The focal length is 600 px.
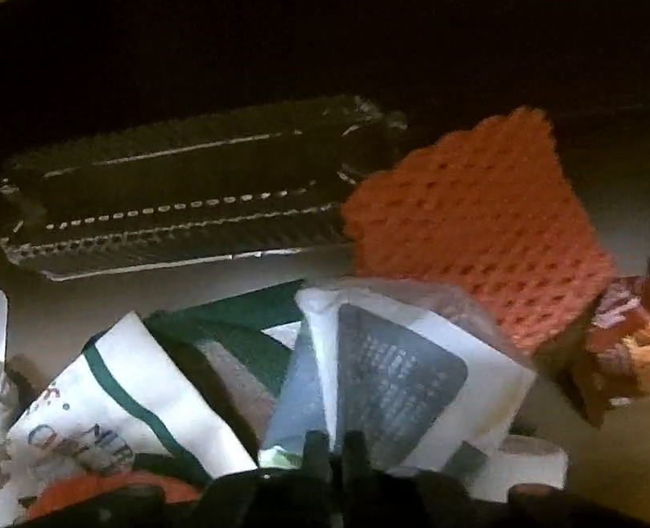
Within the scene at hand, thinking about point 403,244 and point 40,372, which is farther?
point 40,372

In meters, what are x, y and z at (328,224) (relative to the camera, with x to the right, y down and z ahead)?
(0.001, -0.014, 0.215)

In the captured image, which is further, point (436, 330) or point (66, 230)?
point (66, 230)

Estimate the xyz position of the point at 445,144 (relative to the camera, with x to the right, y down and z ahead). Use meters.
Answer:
(0.040, -0.041, 0.198)

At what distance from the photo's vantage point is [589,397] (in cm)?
21.1

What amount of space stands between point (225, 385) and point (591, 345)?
0.14 m

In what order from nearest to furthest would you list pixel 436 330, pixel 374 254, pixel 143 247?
pixel 436 330 → pixel 374 254 → pixel 143 247

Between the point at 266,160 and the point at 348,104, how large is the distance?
0.119 feet

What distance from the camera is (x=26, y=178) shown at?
8.78 inches

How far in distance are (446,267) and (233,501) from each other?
0.427 feet

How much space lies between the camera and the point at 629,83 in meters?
0.23

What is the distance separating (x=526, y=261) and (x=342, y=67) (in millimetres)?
109

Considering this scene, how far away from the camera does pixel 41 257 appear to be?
228 mm

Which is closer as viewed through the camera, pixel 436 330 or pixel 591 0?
pixel 436 330

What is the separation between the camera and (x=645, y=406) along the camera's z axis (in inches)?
8.57

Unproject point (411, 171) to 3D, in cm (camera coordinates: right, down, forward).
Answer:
(2.8, -3.0, 19.4)

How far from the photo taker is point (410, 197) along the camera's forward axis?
0.637 ft

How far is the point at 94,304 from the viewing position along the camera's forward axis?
244 mm

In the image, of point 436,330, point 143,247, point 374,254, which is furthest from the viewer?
point 143,247

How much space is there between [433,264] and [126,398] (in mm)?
125

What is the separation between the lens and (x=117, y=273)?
0.24m

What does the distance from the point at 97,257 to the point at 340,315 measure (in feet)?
0.42

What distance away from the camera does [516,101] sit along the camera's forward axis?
0.23 m
